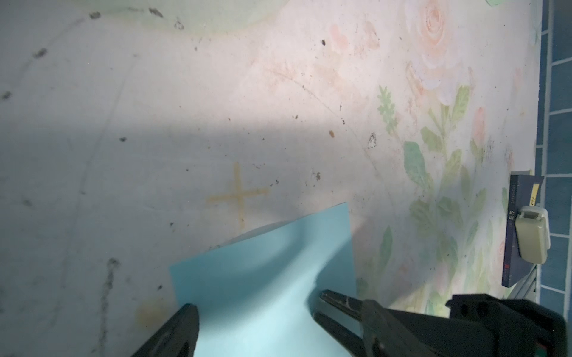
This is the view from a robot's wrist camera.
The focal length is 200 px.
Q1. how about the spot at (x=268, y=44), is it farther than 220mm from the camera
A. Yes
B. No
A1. B.

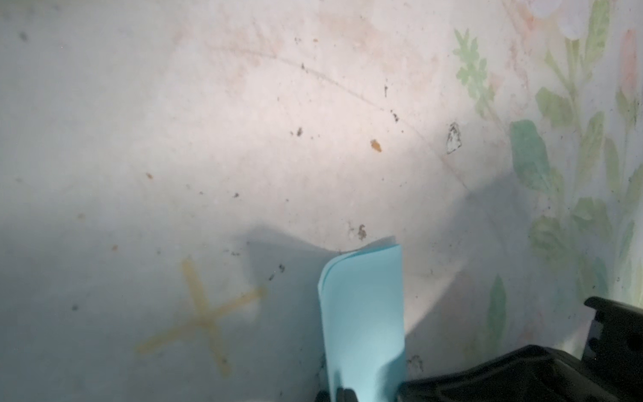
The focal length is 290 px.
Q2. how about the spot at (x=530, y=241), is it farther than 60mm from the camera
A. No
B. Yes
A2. B.

